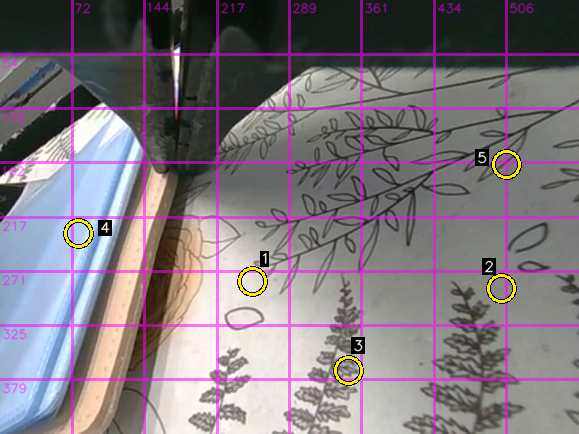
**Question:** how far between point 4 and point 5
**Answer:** 0.099 metres

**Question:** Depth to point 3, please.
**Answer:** 0.084 metres

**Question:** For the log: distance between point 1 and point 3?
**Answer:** 0.030 metres

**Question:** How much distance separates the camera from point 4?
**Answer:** 0.143 metres

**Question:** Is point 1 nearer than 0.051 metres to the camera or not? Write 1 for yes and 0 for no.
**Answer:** 0

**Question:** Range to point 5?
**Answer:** 0.090 metres

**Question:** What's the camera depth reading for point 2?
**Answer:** 0.079 metres

